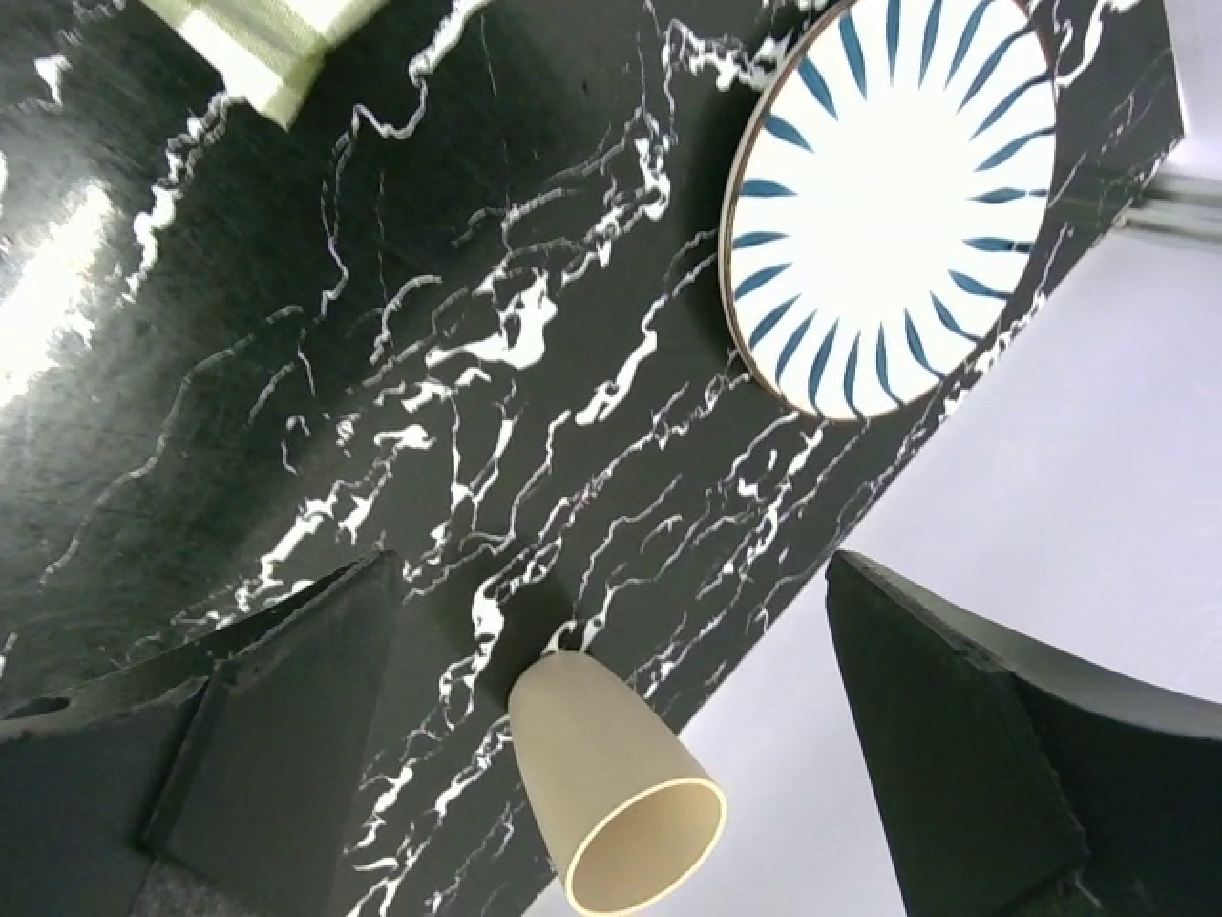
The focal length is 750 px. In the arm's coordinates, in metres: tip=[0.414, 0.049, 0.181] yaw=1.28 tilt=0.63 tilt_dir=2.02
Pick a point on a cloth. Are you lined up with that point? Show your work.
Cloth: at (270, 46)
Going straight down, the gripper lands at: (400, 343)
Offset right in the picture: about -0.031 m
Offset up in the picture: about 0.097 m
Picture right, in the arm's axes = (cos(yaw), sin(yaw)) = (cos(1.28), sin(1.28)) = (0.287, 0.958)
Picture up, in the arm's axes = (-sin(yaw), cos(yaw)) = (-0.958, 0.287)
Move = offset right * picture right + offset up * picture up = -0.031 * (0.287, 0.958) + 0.097 * (-0.958, 0.287) = (-0.102, -0.002) m
New position = tip + move = (0.414, 0.049) + (-0.102, -0.002) = (0.312, 0.047) m
Distance to move = sqrt((-0.102)^2 + (-0.002)^2) = 0.102 m
Lined up (within 0.02 m)? 0.102 >= 0.02, so no
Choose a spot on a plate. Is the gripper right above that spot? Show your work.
Plate: at (884, 209)
Going straight down, the gripper lands at: (400, 343)
Offset right in the picture: about 0.233 m
Offset up in the picture: about 0.034 m
Picture right, in the arm's axes = (cos(yaw), sin(yaw)) = (cos(1.28), sin(1.28)) = (0.287, 0.958)
Picture up, in the arm's axes = (-sin(yaw), cos(yaw)) = (-0.958, 0.287)
Move = offset right * picture right + offset up * picture up = 0.233 * (0.287, 0.958) + 0.034 * (-0.958, 0.287) = (0.034, 0.233) m
New position = tip + move = (0.414, 0.049) + (0.034, 0.233) = (0.448, 0.282) m
Distance to move = sqrt(0.034^2 + 0.233^2) = 0.235 m
Lined up (within 0.02 m)? 0.235 >= 0.02, so no
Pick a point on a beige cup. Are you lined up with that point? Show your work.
Beige cup: at (621, 841)
Going straight down, the gripper lands at: (400, 343)
Offset right in the picture: about 0.054 m
Offset up in the picture: about -0.233 m
Picture right, in the arm's axes = (cos(yaw), sin(yaw)) = (cos(1.28), sin(1.28)) = (0.287, 0.958)
Picture up, in the arm's axes = (-sin(yaw), cos(yaw)) = (-0.958, 0.287)
Move = offset right * picture right + offset up * picture up = 0.054 * (0.287, 0.958) + (-0.233) * (-0.958, 0.287) = (0.239, -0.015) m
New position = tip + move = (0.414, 0.049) + (0.239, -0.015) = (0.653, 0.034) m
Distance to move = sqrt(0.239^2 + (-0.015)^2) = 0.239 m
Lined up (within 0.02 m)? 0.239 >= 0.02, so no
